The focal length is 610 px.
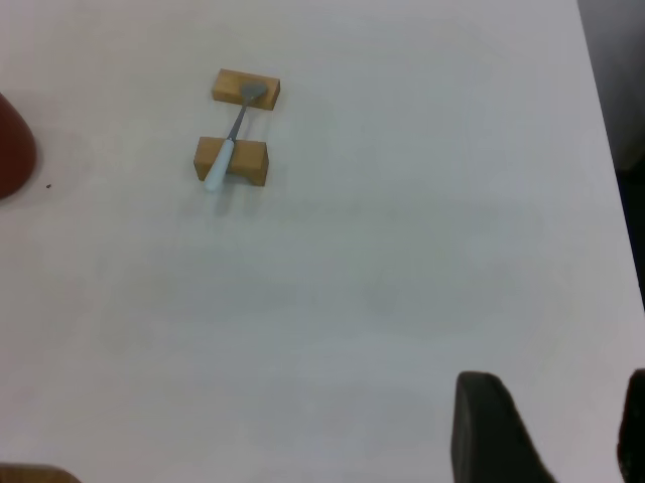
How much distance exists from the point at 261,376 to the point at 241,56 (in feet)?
1.14

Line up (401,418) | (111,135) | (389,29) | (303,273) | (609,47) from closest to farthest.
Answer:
(401,418), (303,273), (111,135), (389,29), (609,47)

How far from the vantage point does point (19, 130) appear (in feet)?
1.81

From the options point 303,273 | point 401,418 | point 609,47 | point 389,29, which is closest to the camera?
point 401,418

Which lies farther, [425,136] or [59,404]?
[425,136]

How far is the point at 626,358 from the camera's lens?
1.613 ft

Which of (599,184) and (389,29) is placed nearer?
(599,184)

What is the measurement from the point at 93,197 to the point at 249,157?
14.7 cm

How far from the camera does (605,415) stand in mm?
469

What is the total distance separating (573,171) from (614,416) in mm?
230

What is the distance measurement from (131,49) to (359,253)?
13.21 inches

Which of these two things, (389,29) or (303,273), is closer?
(303,273)

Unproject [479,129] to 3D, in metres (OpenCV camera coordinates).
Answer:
(0.159, -0.116, 0.605)

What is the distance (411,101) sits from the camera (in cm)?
62.2

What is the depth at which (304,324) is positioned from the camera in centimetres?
50.2

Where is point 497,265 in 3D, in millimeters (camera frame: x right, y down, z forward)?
(156, 16, 532)

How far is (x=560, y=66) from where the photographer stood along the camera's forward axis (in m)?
0.65

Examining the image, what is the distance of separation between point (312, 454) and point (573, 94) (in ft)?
1.45

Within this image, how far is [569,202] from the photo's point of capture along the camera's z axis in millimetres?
564

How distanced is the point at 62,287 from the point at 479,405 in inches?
18.63

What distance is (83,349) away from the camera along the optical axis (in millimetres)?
489

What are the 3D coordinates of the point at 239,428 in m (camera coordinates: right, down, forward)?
(-0.058, 0.136, 0.460)

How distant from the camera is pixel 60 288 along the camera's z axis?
514mm
